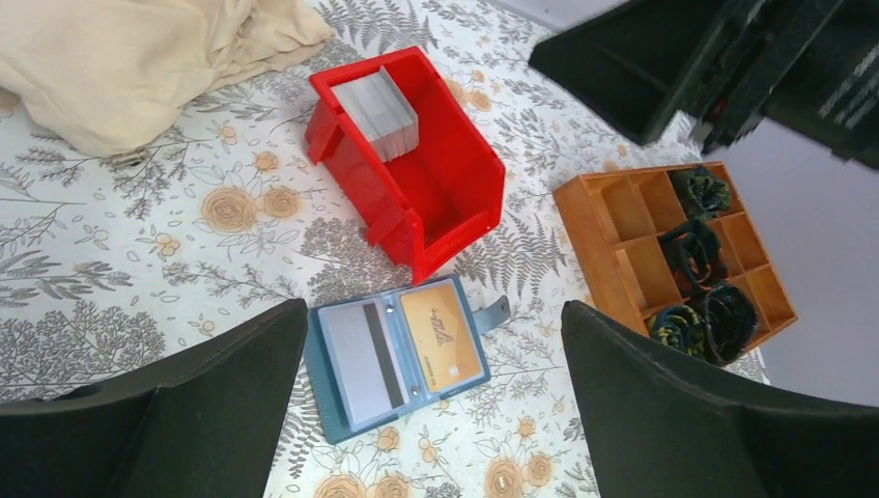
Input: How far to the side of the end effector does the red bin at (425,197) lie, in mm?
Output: left by 15
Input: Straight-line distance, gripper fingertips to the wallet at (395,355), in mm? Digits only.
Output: 231
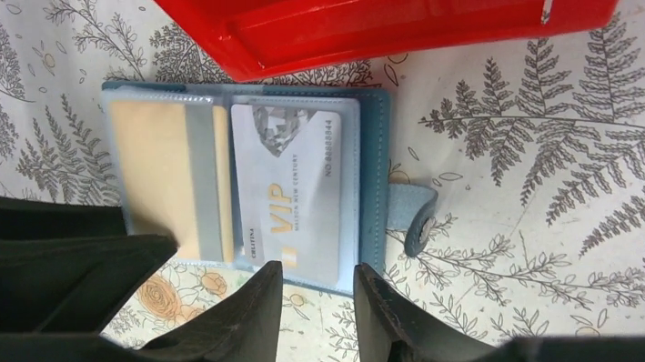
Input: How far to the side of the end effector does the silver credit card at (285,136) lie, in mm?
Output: left by 14
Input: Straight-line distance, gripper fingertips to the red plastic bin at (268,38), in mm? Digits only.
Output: 83
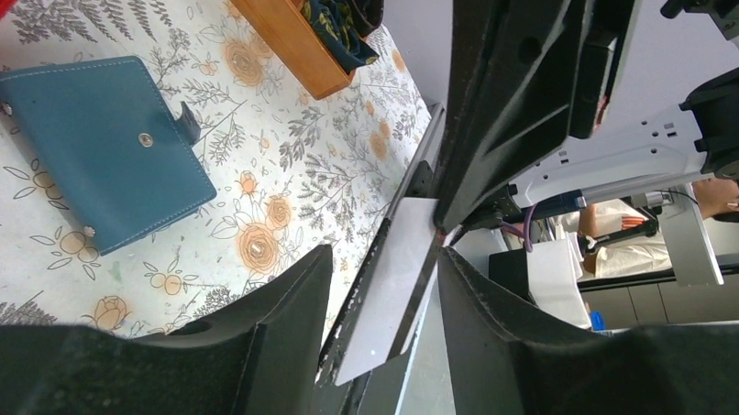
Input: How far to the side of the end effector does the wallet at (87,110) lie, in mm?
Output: left by 170
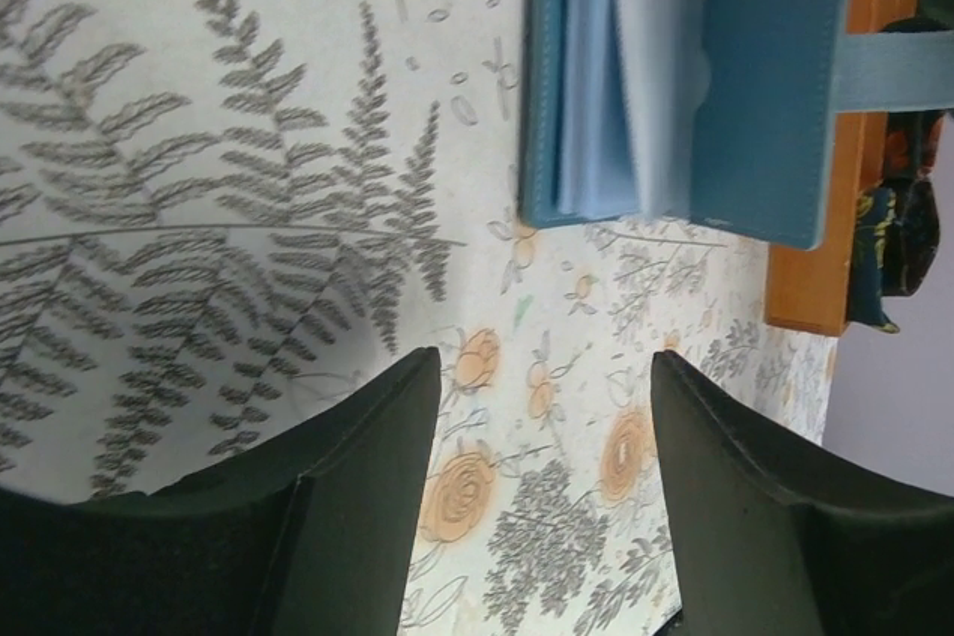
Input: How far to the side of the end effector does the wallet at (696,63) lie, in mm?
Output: right by 50
